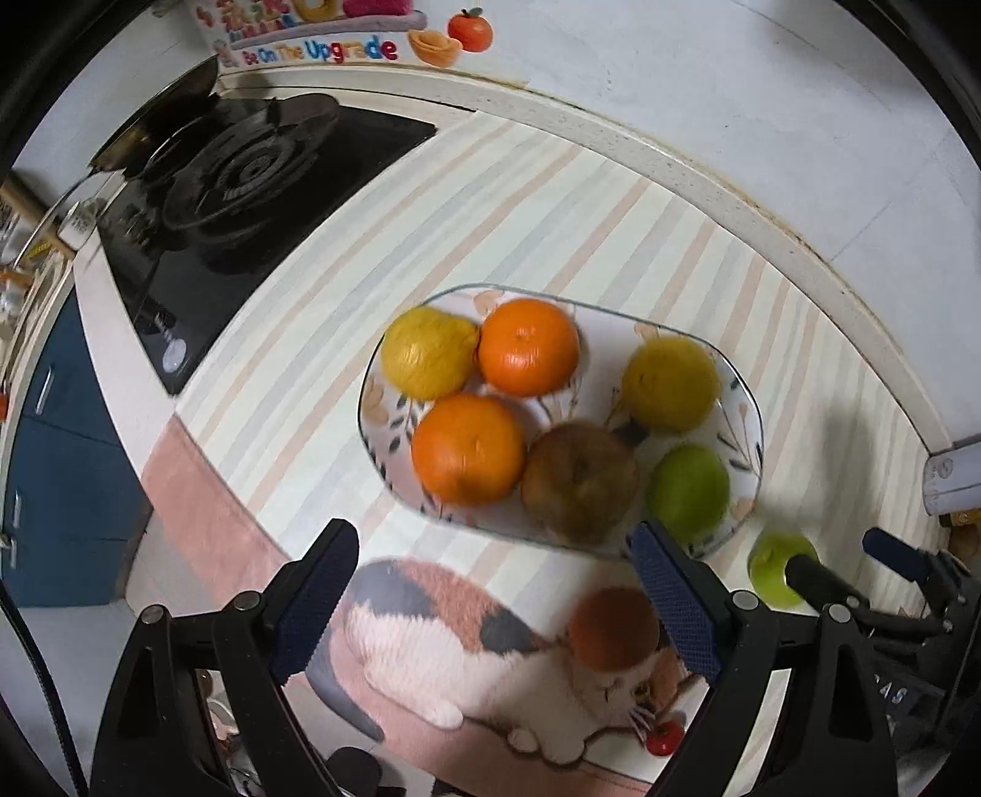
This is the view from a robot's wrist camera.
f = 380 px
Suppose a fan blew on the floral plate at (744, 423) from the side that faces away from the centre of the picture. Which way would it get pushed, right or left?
left
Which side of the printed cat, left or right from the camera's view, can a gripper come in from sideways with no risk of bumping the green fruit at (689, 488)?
left
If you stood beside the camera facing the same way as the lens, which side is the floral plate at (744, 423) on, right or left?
right
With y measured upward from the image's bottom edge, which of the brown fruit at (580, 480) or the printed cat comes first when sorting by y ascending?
the printed cat
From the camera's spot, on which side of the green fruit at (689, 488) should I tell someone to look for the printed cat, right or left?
left
